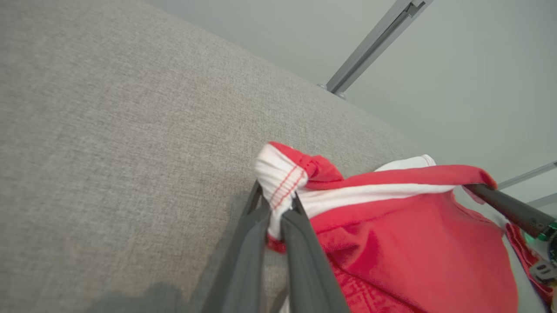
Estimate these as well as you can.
The point at <214, 73> lies at roughly 7 inches from the camera.
The point at <363, 76> is at a depth of 24 inches.
Measured point to point, the point at <214, 73> and the point at <265, 46> are 16 inches apart.
The point at <102, 166> has a depth from the camera of 4 inches.
Along the camera's viewing axis, the point at <55, 105> is 4 inches out.
From the viewpoint of this photo, the point at <265, 46> is 21 inches away.
